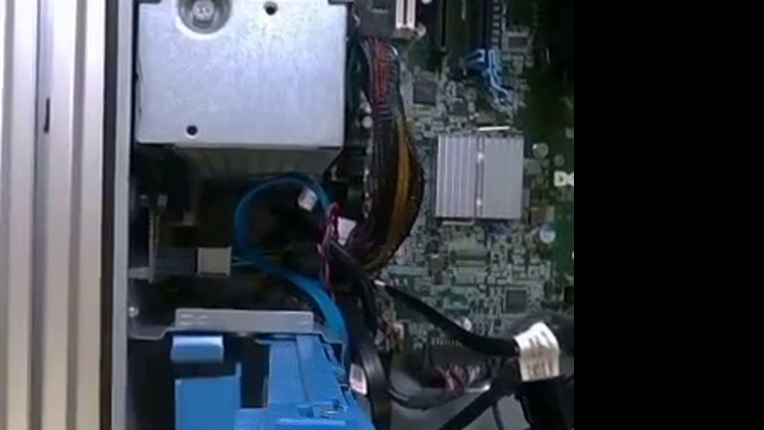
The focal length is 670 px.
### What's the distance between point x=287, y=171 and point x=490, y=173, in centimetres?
13.4 centimetres.

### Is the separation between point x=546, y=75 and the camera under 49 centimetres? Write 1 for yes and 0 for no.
1

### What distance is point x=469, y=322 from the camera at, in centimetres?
34.7 centimetres.

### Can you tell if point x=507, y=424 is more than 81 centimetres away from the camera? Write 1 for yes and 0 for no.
0

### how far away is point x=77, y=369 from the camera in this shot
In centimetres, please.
35.6 centimetres.

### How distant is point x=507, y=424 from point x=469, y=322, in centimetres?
6.4 centimetres.

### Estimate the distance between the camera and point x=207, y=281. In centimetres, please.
26.0 centimetres.

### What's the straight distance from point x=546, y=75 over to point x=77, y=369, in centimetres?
29.1 centimetres.

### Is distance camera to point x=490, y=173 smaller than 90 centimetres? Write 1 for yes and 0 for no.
1

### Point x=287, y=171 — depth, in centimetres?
25.6 centimetres.

